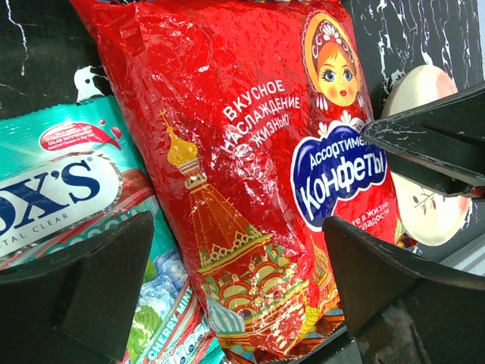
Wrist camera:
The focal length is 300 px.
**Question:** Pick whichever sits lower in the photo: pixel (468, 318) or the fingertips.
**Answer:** Pixel (468, 318) is lower in the photo.

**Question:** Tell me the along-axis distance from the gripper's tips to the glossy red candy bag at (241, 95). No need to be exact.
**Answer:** 2 in in the pointing direction.

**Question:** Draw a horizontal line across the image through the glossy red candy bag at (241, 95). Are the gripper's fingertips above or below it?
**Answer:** The gripper's fingertips appear below the glossy red candy bag at (241, 95) in the image.

